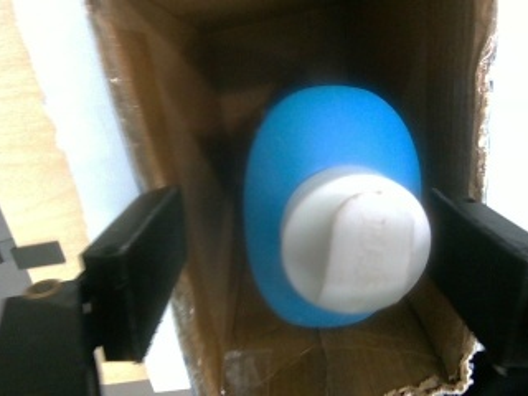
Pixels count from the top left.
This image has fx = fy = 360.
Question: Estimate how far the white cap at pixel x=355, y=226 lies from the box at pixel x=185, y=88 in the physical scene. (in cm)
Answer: Approximately 11.5 centimeters

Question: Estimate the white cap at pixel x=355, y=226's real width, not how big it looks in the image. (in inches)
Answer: Approximately 1.2 inches

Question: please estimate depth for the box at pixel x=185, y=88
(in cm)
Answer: Approximately 15.5 centimeters

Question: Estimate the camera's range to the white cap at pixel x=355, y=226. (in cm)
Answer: Approximately 6.8 centimeters

